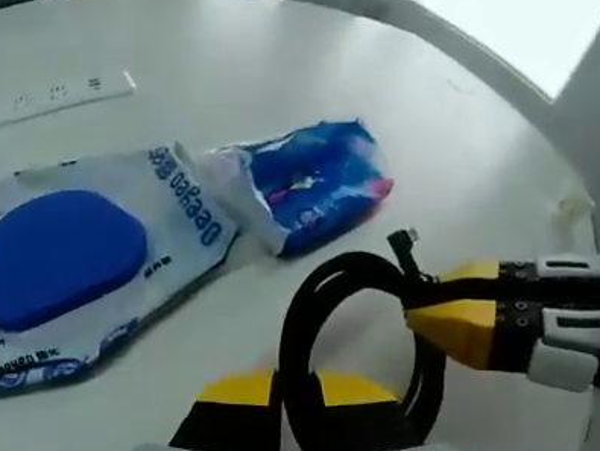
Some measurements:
> How much distance separates the camera from the blue tissue pack located at (310, 184), in inches?
9.0
> Need depth of the blue lid located at (52, 260) from the camera. Answer in inches.
5.5
> Say which is nearer to the lens: point (401, 210) or the white table located at (295, 47).
point (401, 210)
> Depth ordering question: point (123, 391) in front of point (254, 170) relative to the camera? Yes or no?
Yes
> Work out how far point (243, 99) is from the camera's viewpoint. Answer in inches.
11.8
> What is the direct line distance between the blue tissue pack located at (310, 184) and point (301, 245), in inches?
1.9
> In terms of distance to the camera, which is greater: point (82, 119) or point (85, 239)?
point (82, 119)
> Please tell me the depth of point (301, 245) as seen from the camera. Answer in inches.
8.1
